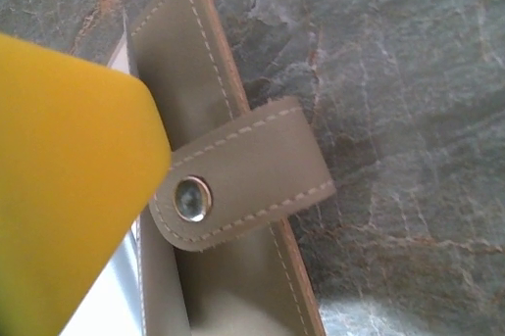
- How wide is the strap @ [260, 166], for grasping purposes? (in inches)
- 0.8 in
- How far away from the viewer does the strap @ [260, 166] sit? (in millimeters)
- 75 mm
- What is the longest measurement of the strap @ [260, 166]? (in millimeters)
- 39 mm
